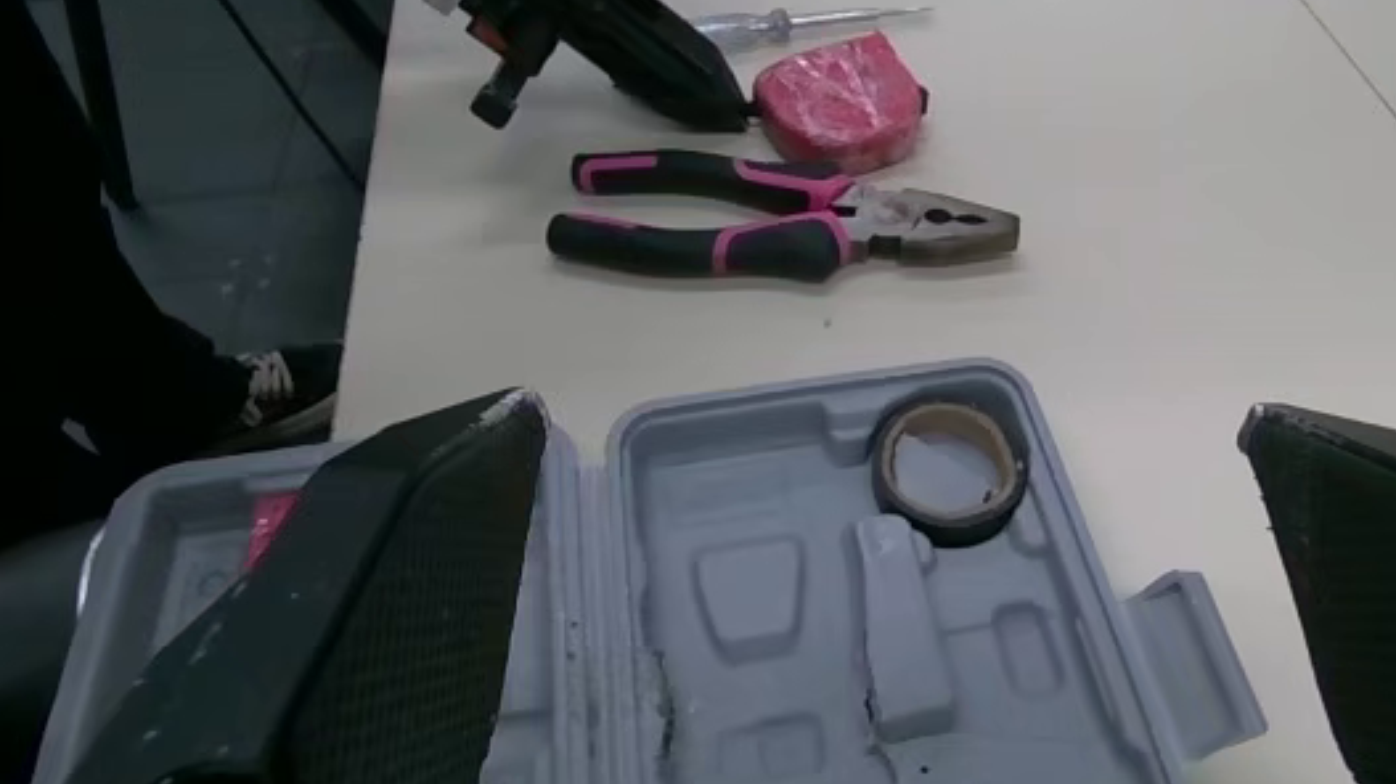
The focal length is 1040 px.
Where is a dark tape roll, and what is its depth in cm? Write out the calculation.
Position in the image: (947, 417)
Edges: (879, 427), (1013, 512)
Apparent span = √((1013 - 879)² + (512 - 427)²) = 159 px
True span ≈ 4.3 cm
Depth = focal length × true span / apparent span = 1040 × 4.3 / 159 = 28.1 cm
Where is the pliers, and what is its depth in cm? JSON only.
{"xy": [835, 223], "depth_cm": 33.1}
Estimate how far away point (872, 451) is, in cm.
28.1
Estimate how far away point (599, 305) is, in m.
0.328
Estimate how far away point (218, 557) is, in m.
0.266
